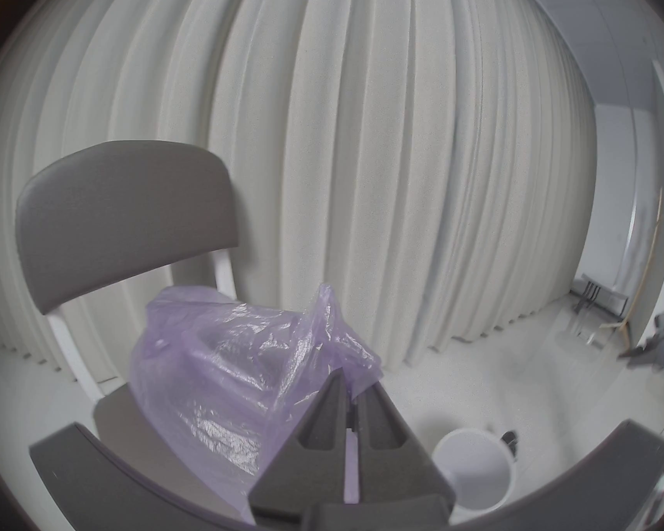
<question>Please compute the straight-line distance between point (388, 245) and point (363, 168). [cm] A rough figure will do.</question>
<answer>25 cm</answer>
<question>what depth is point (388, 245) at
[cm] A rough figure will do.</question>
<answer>59 cm</answer>
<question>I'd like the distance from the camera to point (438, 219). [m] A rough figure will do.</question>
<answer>0.61 m</answer>
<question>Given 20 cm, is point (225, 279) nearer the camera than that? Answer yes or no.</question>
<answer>No</answer>
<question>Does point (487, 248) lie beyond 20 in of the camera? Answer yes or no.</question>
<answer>Yes</answer>
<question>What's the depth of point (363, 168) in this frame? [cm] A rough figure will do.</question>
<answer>58 cm</answer>
